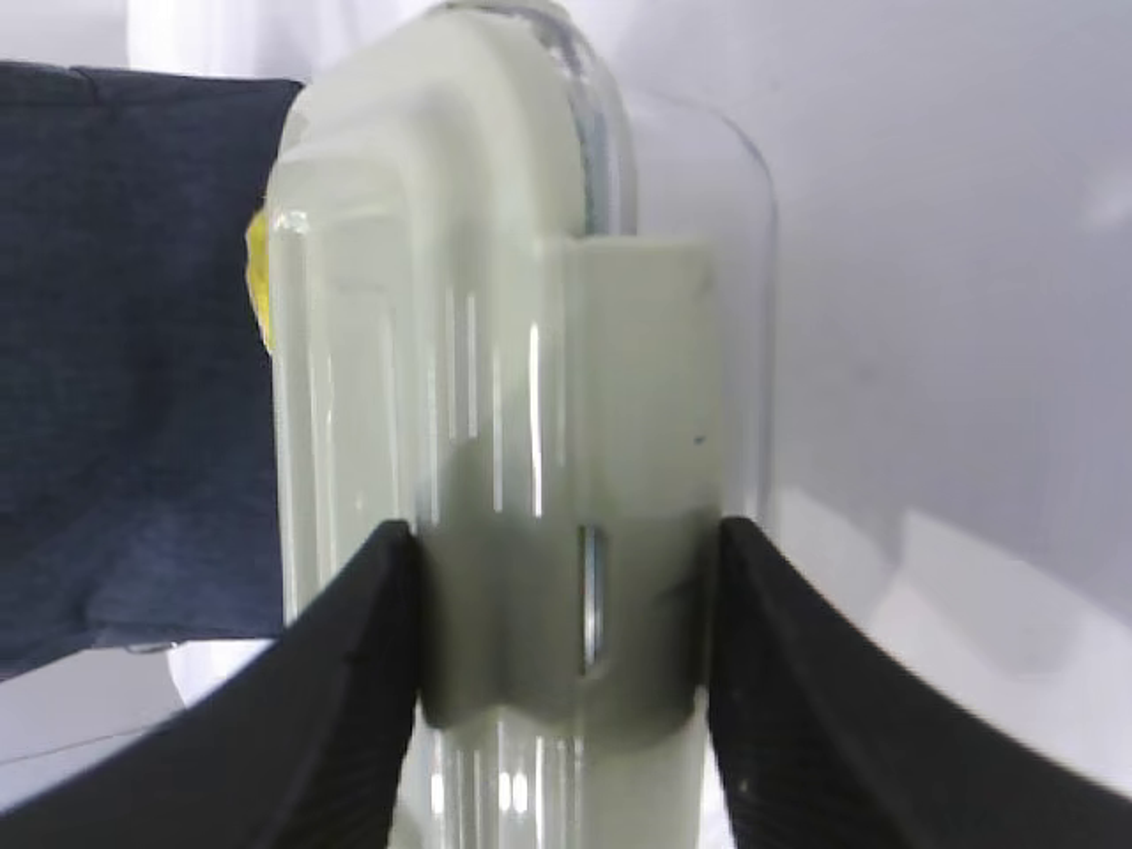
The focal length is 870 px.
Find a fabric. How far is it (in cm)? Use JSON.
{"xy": [138, 526], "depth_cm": 31.2}
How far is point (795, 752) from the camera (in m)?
0.076
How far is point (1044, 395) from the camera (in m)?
0.112
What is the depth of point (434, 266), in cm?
9.9
